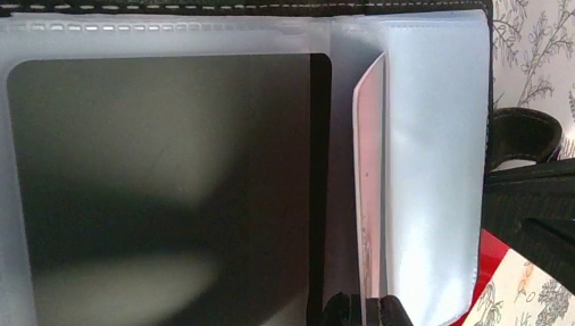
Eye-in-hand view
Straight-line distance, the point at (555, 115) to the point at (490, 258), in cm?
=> 7 centimeters.
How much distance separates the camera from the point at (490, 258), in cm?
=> 19 centimeters.
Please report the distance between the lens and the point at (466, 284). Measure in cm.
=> 16 centimeters.
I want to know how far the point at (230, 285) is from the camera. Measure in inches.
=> 4 inches.
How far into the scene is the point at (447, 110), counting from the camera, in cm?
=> 14 centimeters.
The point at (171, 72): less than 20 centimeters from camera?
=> Yes.
